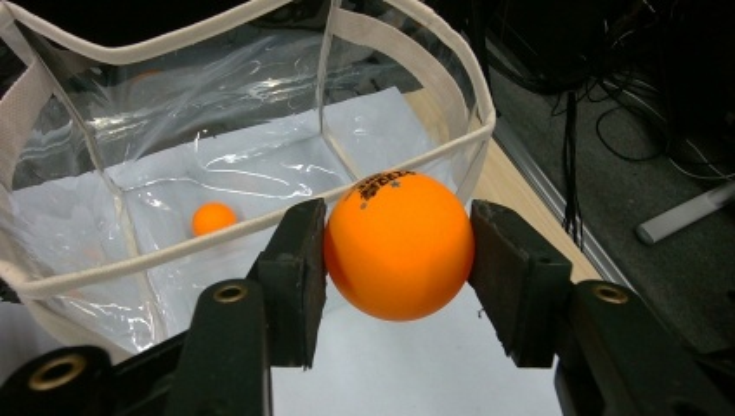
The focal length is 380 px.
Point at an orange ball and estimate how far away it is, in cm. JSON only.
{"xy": [215, 217], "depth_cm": 34.8}
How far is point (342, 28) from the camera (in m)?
0.306
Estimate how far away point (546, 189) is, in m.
1.262
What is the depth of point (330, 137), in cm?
45.3
